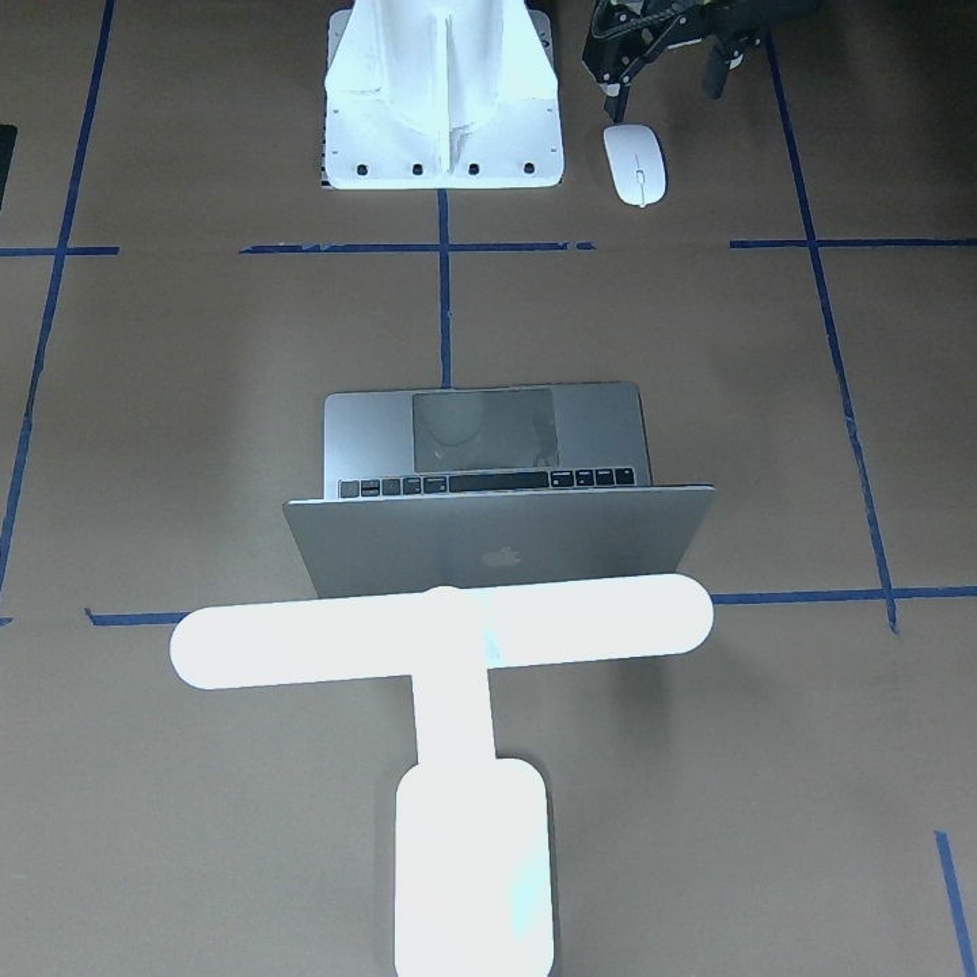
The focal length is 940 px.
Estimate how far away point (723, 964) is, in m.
0.729
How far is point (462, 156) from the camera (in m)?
1.031
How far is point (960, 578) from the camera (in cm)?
86.9
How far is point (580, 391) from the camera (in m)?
0.921
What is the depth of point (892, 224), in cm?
103.6
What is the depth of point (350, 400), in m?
0.912
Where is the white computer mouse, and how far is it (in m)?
(635, 155), 1.027 m
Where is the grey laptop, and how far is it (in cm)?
(443, 485), 87.3 cm
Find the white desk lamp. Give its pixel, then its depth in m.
(474, 873), 0.427 m
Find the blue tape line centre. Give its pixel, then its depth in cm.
(445, 305), 96.5 cm
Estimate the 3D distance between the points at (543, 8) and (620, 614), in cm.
92.7
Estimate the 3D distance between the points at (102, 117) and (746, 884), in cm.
102.7
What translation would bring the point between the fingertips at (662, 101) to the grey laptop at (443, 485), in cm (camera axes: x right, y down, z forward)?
-18.8, 31.4, 10.3
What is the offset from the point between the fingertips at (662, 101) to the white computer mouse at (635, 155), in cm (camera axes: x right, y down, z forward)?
1.1, -4.9, 25.8
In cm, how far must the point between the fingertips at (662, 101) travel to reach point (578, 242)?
25.1
